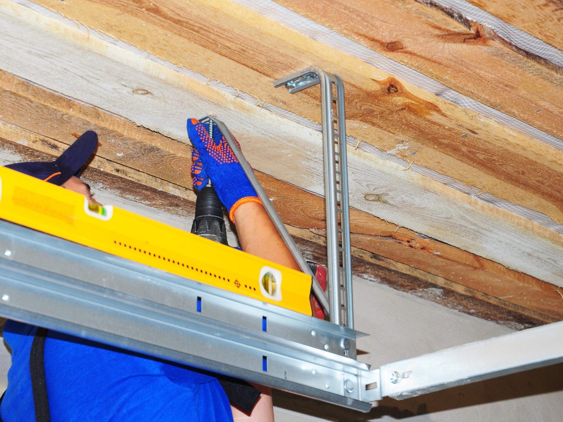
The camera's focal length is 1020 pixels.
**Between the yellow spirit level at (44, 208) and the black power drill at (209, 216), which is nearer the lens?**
Should be the yellow spirit level.

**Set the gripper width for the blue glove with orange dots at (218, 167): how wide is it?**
About 0.10 meters across.

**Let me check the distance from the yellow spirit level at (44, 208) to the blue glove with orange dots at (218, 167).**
They're about 0.47 meters apart.

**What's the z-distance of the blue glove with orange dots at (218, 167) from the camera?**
The depth is 1.65 meters.

